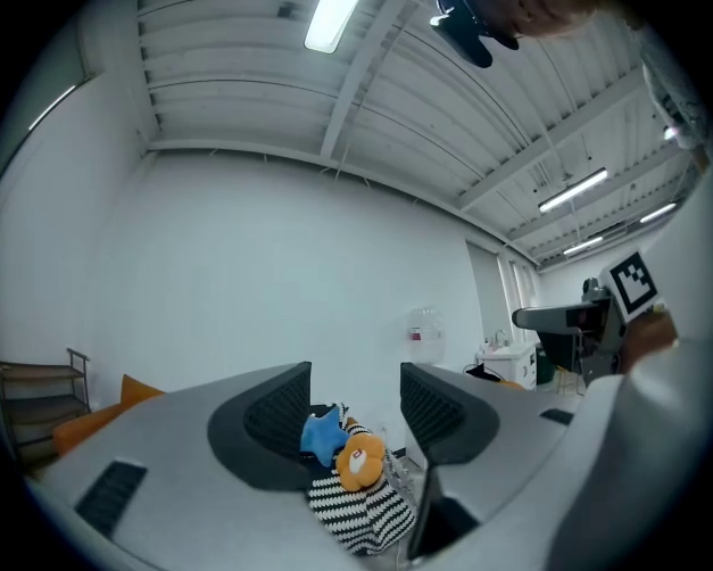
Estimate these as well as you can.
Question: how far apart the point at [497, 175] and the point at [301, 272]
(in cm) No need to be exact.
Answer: 245 cm.

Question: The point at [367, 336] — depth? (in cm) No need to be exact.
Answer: 129 cm.

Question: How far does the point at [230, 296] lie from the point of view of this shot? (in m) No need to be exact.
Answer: 0.98 m.

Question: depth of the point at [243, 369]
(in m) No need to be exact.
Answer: 0.90 m.

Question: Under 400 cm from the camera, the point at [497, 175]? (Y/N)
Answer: Y.

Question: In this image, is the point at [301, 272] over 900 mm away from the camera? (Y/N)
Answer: Y.

